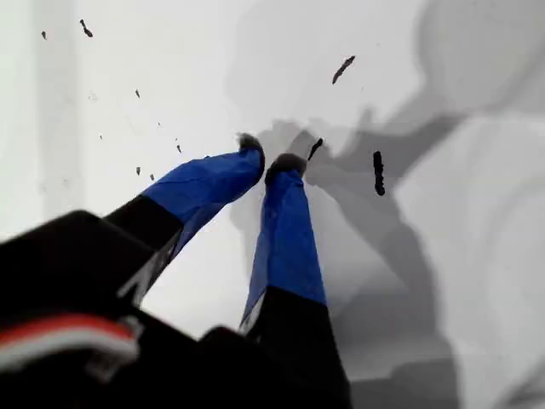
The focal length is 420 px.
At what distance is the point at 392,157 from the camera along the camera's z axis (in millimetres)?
159

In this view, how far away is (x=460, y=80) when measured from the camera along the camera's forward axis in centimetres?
14.2

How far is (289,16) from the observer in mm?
164

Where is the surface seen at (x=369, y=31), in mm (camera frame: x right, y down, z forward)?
(36, -62, 151)

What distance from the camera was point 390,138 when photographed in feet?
0.516

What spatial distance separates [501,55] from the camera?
0.135 m

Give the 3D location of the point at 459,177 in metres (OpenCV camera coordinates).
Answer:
(0.068, -0.010, 0.150)

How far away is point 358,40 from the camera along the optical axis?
0.504 feet

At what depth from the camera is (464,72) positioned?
14.0 cm

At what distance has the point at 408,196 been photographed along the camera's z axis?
6.31 inches

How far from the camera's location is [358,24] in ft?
0.499

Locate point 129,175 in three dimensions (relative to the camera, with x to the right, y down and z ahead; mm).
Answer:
(-79, -17, 235)
